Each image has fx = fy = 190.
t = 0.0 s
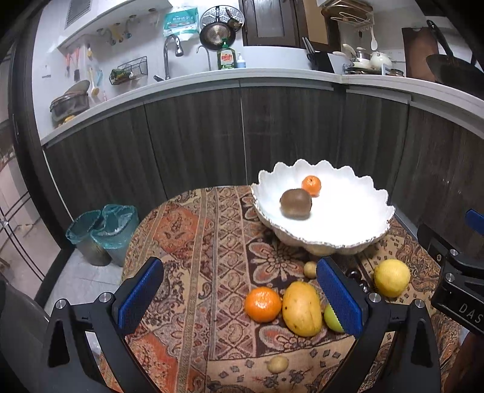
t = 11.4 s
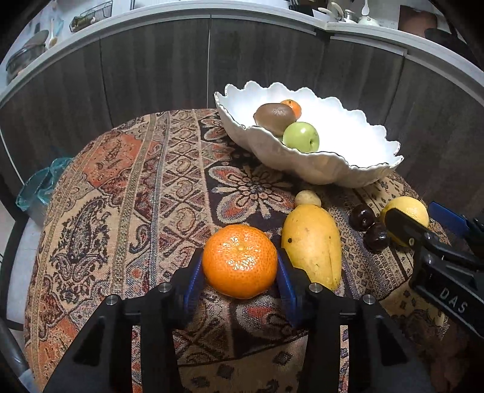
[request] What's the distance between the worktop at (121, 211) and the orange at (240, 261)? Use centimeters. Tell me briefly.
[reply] 13.5 centimeters or so.
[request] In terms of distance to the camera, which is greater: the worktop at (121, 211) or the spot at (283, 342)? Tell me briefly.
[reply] The worktop at (121, 211) is deeper.
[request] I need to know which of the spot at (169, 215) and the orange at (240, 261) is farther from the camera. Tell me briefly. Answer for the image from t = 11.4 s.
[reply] The spot at (169, 215) is the more distant one.
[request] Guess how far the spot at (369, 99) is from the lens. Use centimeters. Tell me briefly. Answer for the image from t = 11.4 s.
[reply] 38.2 centimeters from the camera.
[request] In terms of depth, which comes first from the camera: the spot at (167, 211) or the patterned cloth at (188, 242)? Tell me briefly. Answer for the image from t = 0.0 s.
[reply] That's the patterned cloth at (188, 242).
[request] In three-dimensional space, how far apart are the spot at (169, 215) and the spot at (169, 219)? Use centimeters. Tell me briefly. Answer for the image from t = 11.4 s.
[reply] I get 0.6 centimeters.
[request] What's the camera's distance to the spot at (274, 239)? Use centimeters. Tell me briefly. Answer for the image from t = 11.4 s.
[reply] It's roughly 15.7 centimeters from the lens.
